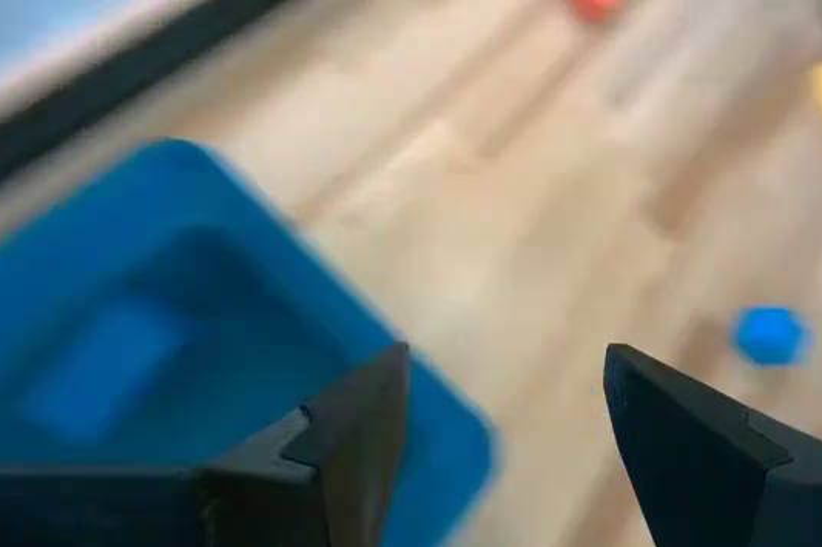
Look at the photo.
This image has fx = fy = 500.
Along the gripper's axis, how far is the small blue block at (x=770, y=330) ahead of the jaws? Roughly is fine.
22 centimeters
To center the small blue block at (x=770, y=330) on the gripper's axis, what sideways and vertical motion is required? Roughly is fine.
right: 20 centimeters, down: 9 centimeters
